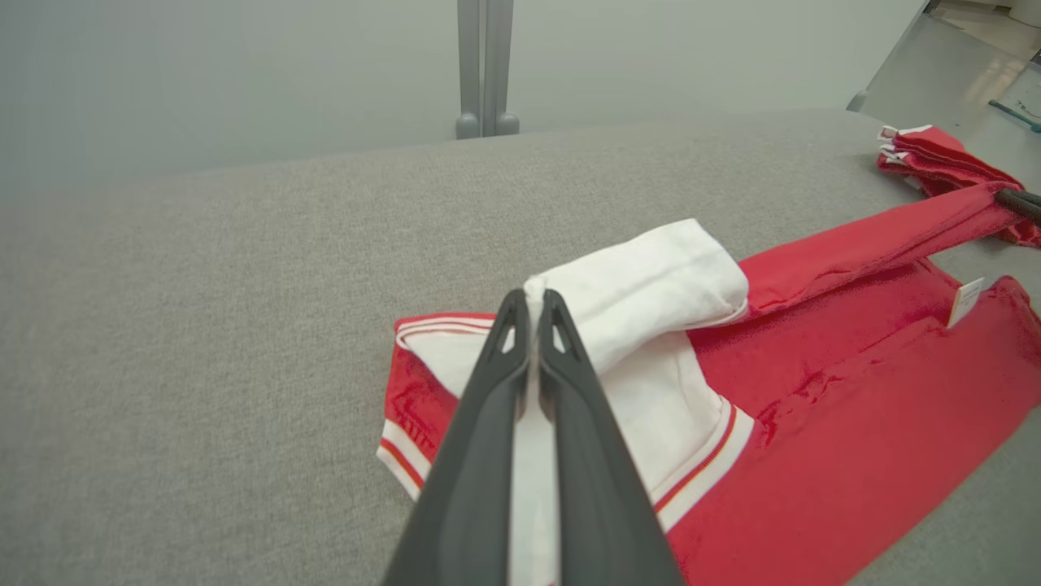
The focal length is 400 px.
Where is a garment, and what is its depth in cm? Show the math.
Position in the image: (883, 395)
Edge pixels: (798, 241), (896, 538)
Size in pixels = √((896 − 798)² + (538 − 241)²) = 313 px
True size ≈ 16.4 cm
Depth = focal length × true size ÷ size in pixels = 400 × 16.4 ÷ 313 = 21.0 cm
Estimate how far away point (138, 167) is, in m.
0.553
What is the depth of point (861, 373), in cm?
23.6
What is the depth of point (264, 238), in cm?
26.9
